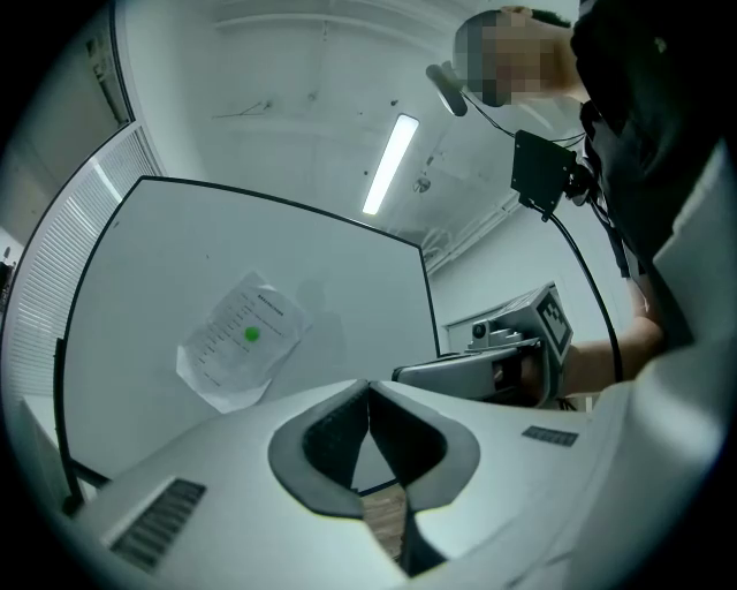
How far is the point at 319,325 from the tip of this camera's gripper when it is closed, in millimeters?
343

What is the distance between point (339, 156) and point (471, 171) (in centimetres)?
190.1

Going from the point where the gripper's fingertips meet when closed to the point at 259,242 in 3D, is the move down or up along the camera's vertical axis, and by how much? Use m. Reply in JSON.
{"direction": "up", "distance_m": 0.195}

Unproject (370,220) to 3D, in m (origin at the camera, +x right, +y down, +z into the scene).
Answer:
(0.049, -1.333, 2.984)

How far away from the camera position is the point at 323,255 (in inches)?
19.94

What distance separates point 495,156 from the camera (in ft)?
5.619

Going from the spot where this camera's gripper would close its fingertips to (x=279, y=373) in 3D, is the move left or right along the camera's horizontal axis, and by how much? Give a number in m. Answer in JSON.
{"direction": "left", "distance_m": 0.202}

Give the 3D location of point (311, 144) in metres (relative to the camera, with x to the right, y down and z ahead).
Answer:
(-0.719, -1.931, 1.767)

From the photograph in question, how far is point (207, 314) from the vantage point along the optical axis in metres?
0.302

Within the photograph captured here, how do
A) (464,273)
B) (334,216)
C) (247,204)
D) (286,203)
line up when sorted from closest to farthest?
(247,204)
(286,203)
(334,216)
(464,273)

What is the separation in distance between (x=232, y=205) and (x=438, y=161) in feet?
8.533

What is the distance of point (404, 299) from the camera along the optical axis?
2.002 ft

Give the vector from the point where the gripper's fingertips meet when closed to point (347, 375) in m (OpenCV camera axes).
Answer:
(-0.059, 0.150, 0.304)

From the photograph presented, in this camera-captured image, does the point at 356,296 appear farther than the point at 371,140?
No

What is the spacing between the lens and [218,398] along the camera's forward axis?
0.254 metres

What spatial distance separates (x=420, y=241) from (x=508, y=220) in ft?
5.354

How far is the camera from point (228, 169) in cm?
168.7

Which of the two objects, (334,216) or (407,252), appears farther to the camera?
(407,252)

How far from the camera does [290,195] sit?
2.477 metres

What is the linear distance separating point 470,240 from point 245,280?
118.31 inches

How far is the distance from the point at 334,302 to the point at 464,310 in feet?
10.492

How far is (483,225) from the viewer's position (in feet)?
7.256

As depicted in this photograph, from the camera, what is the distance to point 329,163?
6.715 feet

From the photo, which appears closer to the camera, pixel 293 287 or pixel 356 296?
pixel 293 287

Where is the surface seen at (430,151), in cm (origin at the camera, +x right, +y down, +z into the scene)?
(81.1, -185.9, 180.8)

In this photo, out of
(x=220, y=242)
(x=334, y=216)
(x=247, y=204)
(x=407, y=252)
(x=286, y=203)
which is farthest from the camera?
(x=407, y=252)

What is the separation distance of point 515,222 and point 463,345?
230.4cm
